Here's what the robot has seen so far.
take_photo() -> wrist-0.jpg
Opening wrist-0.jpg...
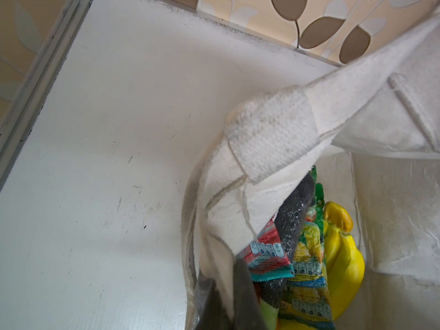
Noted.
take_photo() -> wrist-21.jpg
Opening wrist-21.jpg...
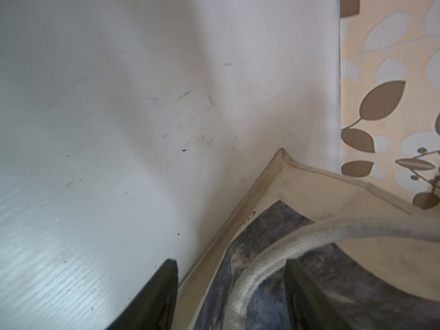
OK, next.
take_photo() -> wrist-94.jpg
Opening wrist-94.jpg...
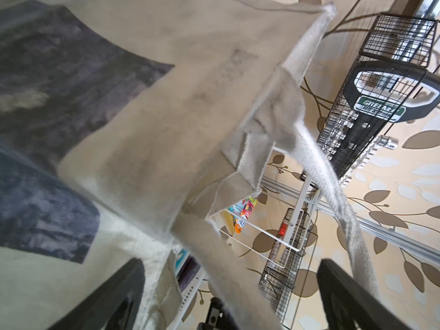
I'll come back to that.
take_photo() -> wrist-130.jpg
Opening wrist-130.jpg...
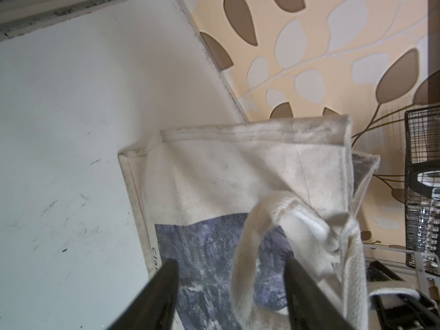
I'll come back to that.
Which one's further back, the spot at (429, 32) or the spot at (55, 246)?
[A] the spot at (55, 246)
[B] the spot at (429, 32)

B

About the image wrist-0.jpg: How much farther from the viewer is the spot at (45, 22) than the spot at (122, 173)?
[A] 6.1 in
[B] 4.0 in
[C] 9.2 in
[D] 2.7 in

D

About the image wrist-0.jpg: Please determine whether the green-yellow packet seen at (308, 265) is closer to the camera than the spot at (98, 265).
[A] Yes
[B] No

A

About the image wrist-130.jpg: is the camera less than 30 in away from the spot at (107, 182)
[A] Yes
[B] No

A

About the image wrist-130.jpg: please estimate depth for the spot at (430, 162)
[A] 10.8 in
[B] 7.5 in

A

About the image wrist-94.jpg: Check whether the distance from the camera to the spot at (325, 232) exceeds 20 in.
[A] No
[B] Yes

B

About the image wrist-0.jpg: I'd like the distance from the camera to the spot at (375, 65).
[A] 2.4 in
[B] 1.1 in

A

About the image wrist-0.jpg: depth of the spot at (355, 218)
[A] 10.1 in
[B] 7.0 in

A

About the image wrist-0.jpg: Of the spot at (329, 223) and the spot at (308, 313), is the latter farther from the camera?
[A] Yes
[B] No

B

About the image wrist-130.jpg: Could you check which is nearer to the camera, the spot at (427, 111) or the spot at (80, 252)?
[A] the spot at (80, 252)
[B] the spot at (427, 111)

A

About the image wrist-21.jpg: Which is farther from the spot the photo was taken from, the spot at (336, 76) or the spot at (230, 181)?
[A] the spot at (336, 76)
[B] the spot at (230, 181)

A

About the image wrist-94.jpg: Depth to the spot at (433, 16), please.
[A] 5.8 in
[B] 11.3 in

B

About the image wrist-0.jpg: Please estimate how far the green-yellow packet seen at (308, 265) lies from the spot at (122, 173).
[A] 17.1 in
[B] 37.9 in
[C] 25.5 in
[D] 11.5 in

D

